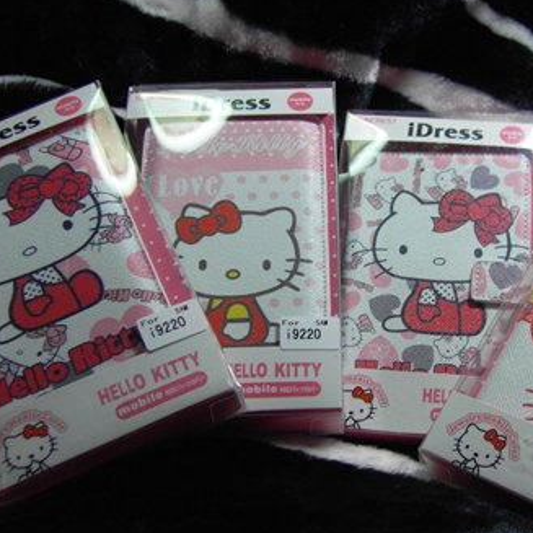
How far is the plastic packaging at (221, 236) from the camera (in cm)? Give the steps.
Opposite edges: (245, 84), (254, 424)
Real size ≈ 16.2 cm
Apparent size = √((254 - 245)² + (424 - 84)²) = 340 px
Focal length ≈ 790 px
Distance = focal length · real size / apparent size = 790 · 16.2 / 340 = 37.6 cm
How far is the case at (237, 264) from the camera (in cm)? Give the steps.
Opposite edges: (248, 83), (257, 427)
Real size ≈ 16.4 cm
Apparent size = √((257 - 248)² + (427 - 83)²) = 344 px
Distance = focal length · real size / apparent size = 790 · 16.4 / 344 = 37.7 cm
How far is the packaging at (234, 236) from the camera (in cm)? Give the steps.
Opposite edges: (245, 84), (254, 424)
Real size ≈ 16.2 cm
Apparent size = √((254 - 245)² + (424 - 84)²) = 340 px
Distance = focal length · real size / apparent size = 790 · 16.2 / 340 = 37.6 cm
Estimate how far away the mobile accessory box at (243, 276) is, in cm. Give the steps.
Opposite edges: (243, 84), (252, 424)
Real size ≈ 16.1 cm
Apparent size = √((252 - 243)² + (424 - 84)²) = 340 px
Distance = focal length · real size / apparent size = 790 · 16.1 / 340 = 37.4 cm
